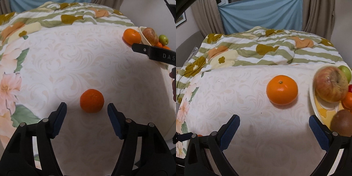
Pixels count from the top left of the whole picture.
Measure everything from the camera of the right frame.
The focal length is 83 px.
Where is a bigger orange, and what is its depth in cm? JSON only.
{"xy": [282, 90], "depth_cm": 13.4}
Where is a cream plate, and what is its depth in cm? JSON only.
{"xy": [312, 97], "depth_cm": 13.1}
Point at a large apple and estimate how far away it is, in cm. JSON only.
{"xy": [331, 86], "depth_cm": 11.1}
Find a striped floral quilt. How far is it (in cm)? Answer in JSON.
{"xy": [271, 48], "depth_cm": 54.7}
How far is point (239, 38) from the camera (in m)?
0.65
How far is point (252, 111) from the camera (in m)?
0.16
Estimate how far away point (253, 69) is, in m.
0.22
